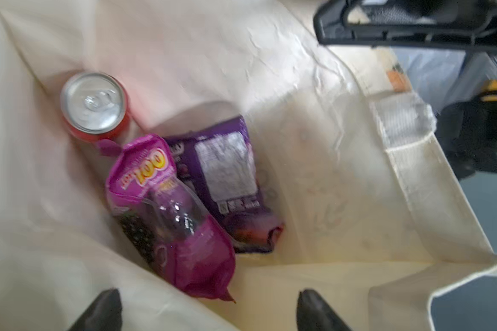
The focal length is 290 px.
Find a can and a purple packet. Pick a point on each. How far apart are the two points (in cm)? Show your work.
Can: at (94, 95), depth ≈ 26.1 cm
Purple packet: at (211, 152), depth ≈ 28.5 cm
Gap in the image plane ≈ 11.7 cm
Depth gap = 28.5 - 26.1 = 2.4 cm
Distance = √(gap in the image plane² + depth gap²) = √(11.7² + 2.4²) = 11.9 cm
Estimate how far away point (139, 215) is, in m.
0.29
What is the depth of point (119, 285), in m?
0.15
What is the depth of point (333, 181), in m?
0.24
